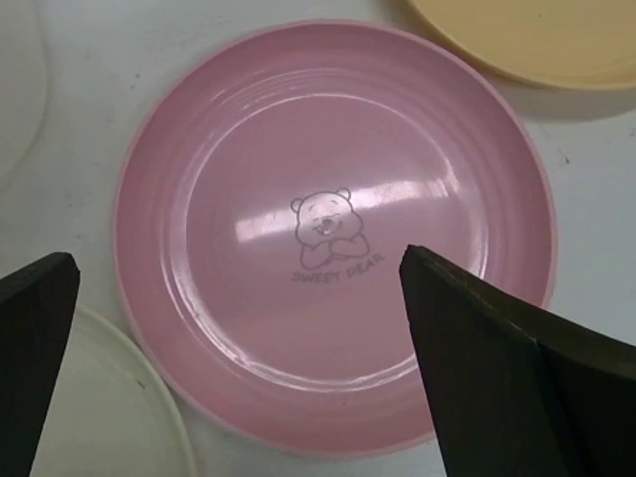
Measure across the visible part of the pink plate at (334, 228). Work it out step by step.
True span: about 19.9 cm
Edges: (186, 396), (469, 67)
Apparent span = sqrt((469 - 186)^2 + (396 - 67)^2) = 434 px
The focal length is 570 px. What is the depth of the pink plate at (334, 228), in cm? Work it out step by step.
Depth = focal length * true span / apparent span = 570 * 19.9 / 434 = 26.1 cm
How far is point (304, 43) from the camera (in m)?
0.283
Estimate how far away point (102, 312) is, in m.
0.275
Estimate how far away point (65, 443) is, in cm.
26.2
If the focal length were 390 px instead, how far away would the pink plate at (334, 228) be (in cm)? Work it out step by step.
Depth = focal length * true span / apparent span = 390 * 19.9 / 434 = 17.9 cm
